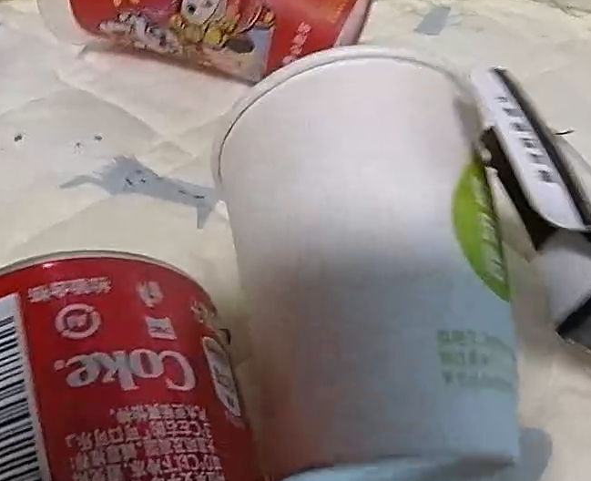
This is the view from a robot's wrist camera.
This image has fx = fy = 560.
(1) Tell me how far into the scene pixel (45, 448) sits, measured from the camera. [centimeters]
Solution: 6.7
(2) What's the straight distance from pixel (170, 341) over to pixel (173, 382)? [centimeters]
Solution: 0.7
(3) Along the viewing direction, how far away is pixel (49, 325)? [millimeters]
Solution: 79
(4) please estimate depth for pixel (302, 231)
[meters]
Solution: 0.109
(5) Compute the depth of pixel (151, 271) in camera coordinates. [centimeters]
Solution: 9.4
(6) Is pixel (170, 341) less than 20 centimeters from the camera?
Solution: yes
